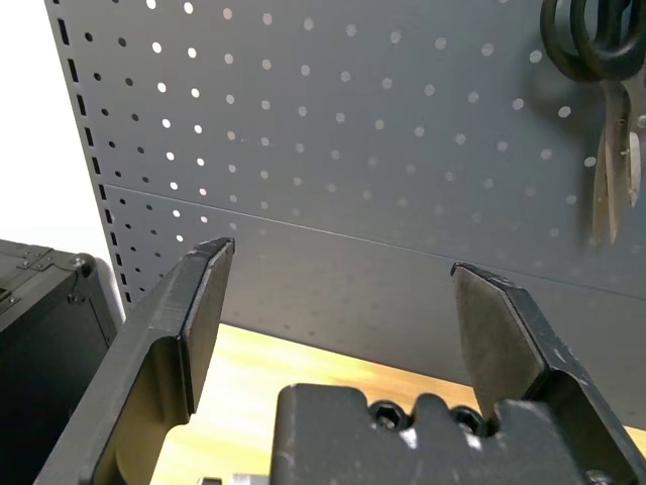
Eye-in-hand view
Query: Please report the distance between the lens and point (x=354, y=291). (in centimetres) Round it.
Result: 31 centimetres
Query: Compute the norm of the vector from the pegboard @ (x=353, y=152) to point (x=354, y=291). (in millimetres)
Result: 113 millimetres
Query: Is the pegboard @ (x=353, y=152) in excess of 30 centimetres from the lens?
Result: no
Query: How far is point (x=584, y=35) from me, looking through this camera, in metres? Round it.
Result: 0.17 metres
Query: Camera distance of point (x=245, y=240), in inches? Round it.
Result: 12 inches
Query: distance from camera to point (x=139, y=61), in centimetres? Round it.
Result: 25 centimetres
